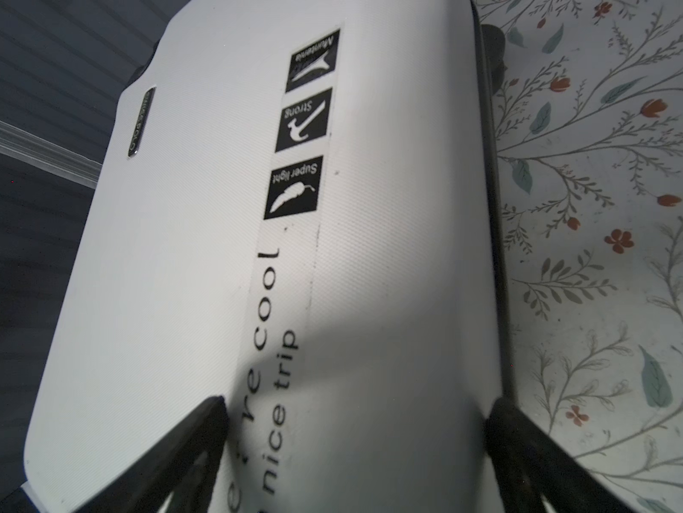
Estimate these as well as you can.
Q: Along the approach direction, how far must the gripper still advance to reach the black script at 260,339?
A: 1.5 cm
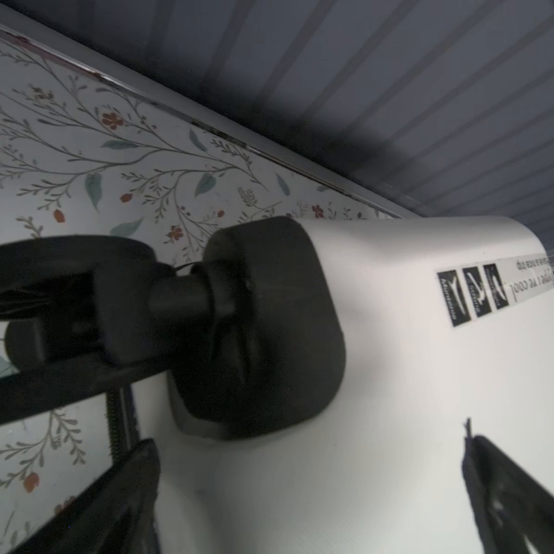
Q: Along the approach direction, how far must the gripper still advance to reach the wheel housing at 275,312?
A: 2.8 cm
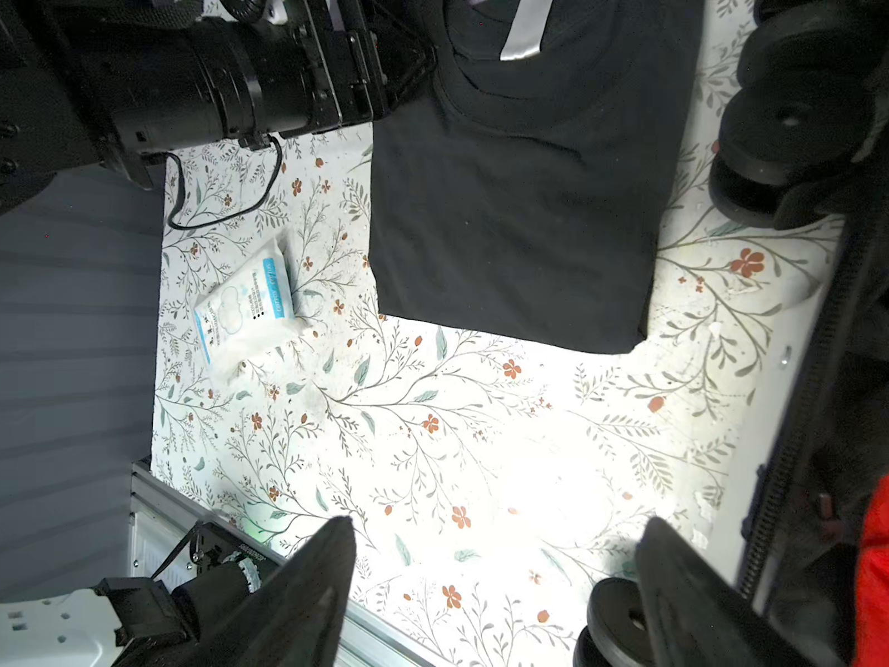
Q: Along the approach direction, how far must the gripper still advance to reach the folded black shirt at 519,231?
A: 19.8 cm
